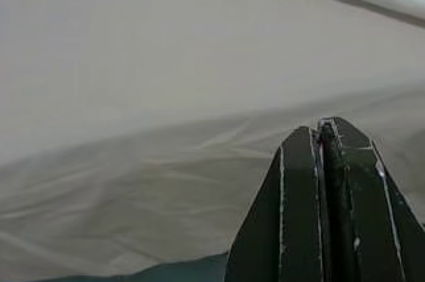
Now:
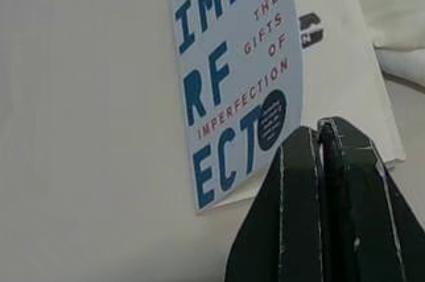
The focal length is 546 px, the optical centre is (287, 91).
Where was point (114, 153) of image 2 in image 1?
[79, 53]
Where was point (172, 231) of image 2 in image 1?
[120, 104]
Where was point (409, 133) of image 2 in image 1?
[312, 26]
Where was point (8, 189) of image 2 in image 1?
out of view
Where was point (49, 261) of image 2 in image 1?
[20, 132]
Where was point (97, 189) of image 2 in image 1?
[63, 79]
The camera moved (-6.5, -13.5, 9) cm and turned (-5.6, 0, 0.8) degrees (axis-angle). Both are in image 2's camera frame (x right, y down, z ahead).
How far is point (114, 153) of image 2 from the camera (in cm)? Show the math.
Match in image 1: (79, 53)
Lens distortion: small
With the camera's turn undone = (79, 53) rotated by (5.6, 0, -0.8) degrees = (76, 2)
Parallax in y = 2 - 153 = -151 px
Pixels from centre = 2 - 91 = -89 px
Depth = (focal length × move down - pixels from centre × move ahead) / parallax = (546 × (-13.5) - (-89) × 9) / (-151) = (-7371 - (-801)) / (-151) = -6570 / (-151) = 43.5 cm
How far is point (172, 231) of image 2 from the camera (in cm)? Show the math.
Match in image 1: (120, 104)
Lens distortion: small
With the camera's turn undone = (120, 104) rotated by (5.6, 0, -0.8) degrees = (119, 53)
Parallax in y = 53 - 231 = -178 px
Pixels from centre = 53 - 91 = -38 px
Depth = (focal length × move down - pixels from centre × move ahead) / parallax = (546 × (-13.5) - (-38) × 9) / (-178) = (-7371 - (-342)) / (-178) = -7029 / (-178) = 39.5 cm
